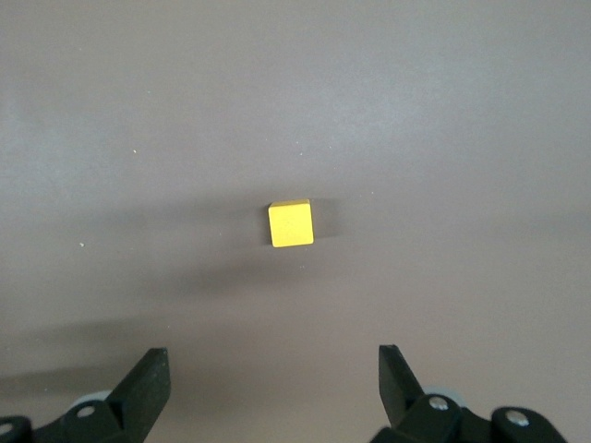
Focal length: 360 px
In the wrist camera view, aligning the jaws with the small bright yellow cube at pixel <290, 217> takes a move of 0.004 m right and 0.034 m up.
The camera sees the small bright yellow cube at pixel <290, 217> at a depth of 0.440 m.
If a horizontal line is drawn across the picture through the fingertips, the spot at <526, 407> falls below it.
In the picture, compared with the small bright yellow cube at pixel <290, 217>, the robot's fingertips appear lower.
